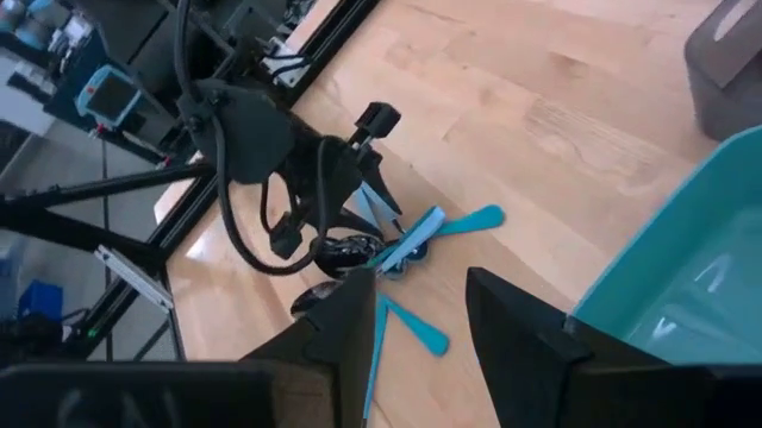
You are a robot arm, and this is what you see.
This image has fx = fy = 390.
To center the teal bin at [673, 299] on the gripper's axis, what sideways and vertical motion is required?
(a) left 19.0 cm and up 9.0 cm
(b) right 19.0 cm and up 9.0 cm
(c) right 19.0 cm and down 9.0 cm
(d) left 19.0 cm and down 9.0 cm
c

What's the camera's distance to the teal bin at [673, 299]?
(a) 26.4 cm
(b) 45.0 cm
a

